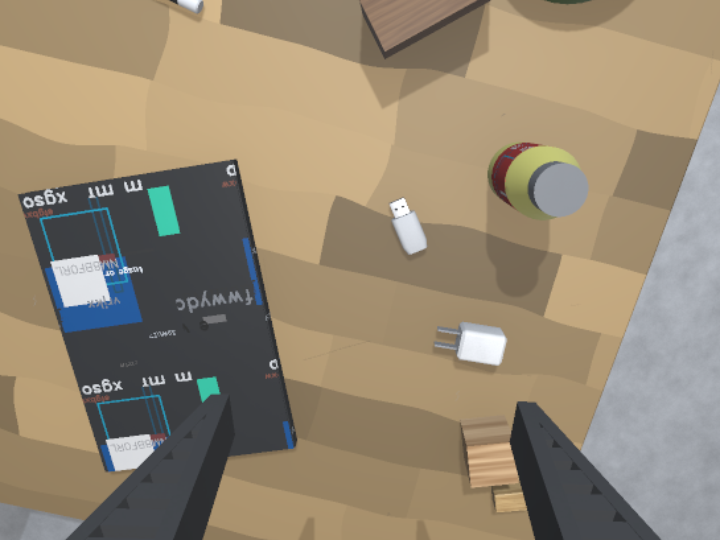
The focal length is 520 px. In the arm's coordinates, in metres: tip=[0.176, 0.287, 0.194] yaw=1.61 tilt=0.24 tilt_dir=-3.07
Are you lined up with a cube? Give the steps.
Cube: at (488, 450)
Spot straight below the gripper: (379, 219)
Error right in the picture ≈ 0.085 m
Error up in the picture ≈ -0.168 m
Picture right, in the arm's axes = (cos(yaw), sin(yaw)) = (cos(1.61), sin(1.61)) = (-0.039, 0.999)
Picture up, in the arm's axes = (-sin(yaw), cos(yaw)) = (-0.999, -0.039)
Move = error right × picture right + error up × picture up = 0.085 × (-0.039, 0.999) + (-0.168) × (-0.999, -0.039) = (0.165, 0.091) m
Target = tip + move = (0.176, 0.287) + (0.165, 0.091) = (0.341, 0.378) m
Length of the move = √(0.165² + 0.091²) = 0.188 m
Lined up (within 0.02 m)? 0.188 ≥ 0.02, so no
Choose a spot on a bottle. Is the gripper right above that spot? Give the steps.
Bottle: at (538, 180)
Spot straight below the gripper: (379, 219)
Error right in the picture ≈ 0.087 m
Error up in the picture ≈ 0.043 m
Picture right, in the arm's axes = (cos(yaw), sin(yaw)) = (cos(1.61), sin(1.61)) = (-0.039, 0.999)
Picture up, in the arm's axes = (-sin(yaw), cos(yaw)) = (-0.999, -0.039)
Move = error right × picture right + error up × picture up = 0.087 × (-0.039, 0.999) + 0.043 × (-0.999, -0.039) = (-0.046, 0.085) m
Target = tip + move = (0.176, 0.287) + (-0.046, 0.085) = (0.130, 0.372) m
Length of the move = √((-0.046)² + 0.085²) = 0.097 m
Lined up (within 0.02 m)? 0.097 ≥ 0.02, so no
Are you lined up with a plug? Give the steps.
Plug: at (407, 227)
Spot straight below the gripper: (379, 219)
Error right in the picture ≈ 0.020 m
Error up in the picture ≈ -0.004 m
Picture right, in the arm's axes = (cos(yaw), sin(yaw)) = (cos(1.61), sin(1.61)) = (-0.039, 0.999)
Picture up, in the arm's axes = (-sin(yaw), cos(yaw)) = (-0.999, -0.039)
Move = error right × picture right + error up × picture up = 0.020 × (-0.039, 0.999) + (-0.004) × (-0.999, -0.039) = (0.003, 0.020) m
Target = tip + move = (0.176, 0.287) + (0.003, 0.020) = (0.179, 0.307) m
Length of the move = √(0.003² + 0.020²) = 0.02022 m
Lined up (within 0.02 m)? 0.02022 ≥ 0.02, so no
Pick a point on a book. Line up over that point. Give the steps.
Book: at (161, 306)
Spot straight below the gripper: (379, 219)
Error right in the picture ≈ -0.165 m
Error up in the picture ≈ -0.070 m
Picture right, in the arm's axes = (cos(yaw), sin(yaw)) = (cos(1.61), sin(1.61)) = (-0.039, 0.999)
Picture up, in the arm's axes = (-sin(yaw), cos(yaw)) = (-0.999, -0.039)
Move = error right × picture right + error up × picture up = -0.165 × (-0.039, 0.999) + (-0.070) × (-0.999, -0.039) = (0.076, -0.162) m
Target = tip + move = (0.176, 0.287) + (0.076, -0.162) = (0.252, 0.125) m
Length of the move = √(0.076² + (-0.162)²) = 0.179 m
Lined up before the move (within 0.02 m)? 0.179 ≥ 0.02, so no
